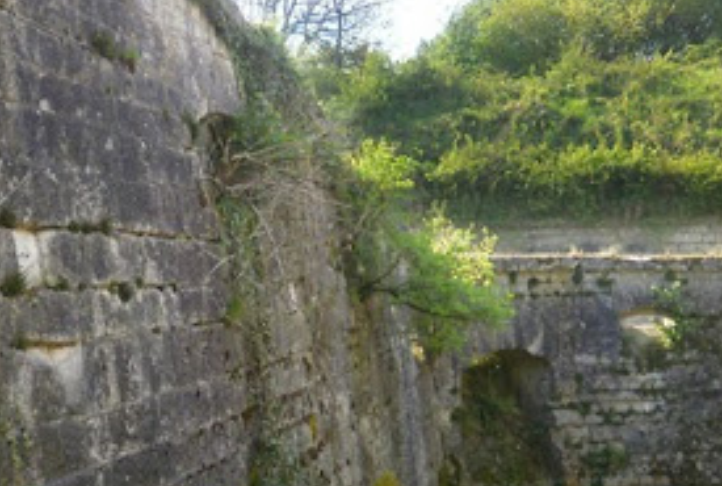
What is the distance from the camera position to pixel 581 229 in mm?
24552

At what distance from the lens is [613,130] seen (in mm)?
27259

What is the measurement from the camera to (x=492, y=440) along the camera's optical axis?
593 inches

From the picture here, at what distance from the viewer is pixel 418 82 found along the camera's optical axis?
98.1ft

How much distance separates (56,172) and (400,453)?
7.54 meters

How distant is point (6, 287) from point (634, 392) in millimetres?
12722

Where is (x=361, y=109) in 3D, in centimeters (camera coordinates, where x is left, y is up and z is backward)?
(1, 387, -2894)

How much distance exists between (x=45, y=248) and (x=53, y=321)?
1.05 ft

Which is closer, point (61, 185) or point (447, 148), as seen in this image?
point (61, 185)

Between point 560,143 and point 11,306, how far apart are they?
24294 mm

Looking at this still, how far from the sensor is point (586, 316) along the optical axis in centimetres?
1512

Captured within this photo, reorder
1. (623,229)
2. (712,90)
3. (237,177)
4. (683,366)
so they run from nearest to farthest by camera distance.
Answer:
(237,177) → (683,366) → (623,229) → (712,90)

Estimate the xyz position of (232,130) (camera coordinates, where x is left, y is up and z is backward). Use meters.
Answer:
(0.90, 0.78, -6.87)

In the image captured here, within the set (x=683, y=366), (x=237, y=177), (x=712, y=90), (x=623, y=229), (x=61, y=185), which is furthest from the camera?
(x=712, y=90)

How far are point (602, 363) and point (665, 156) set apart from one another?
11.4 meters

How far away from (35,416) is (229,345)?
2.32 metres

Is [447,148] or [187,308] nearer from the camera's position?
[187,308]

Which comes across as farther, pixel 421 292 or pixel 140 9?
pixel 421 292

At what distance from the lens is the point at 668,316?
15370mm

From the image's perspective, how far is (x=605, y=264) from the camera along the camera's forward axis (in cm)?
1521

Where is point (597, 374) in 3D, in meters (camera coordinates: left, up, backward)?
(-3.64, -2.03, -15.06)

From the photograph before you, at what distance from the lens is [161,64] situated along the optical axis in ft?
18.9

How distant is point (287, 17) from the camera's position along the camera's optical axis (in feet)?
94.7
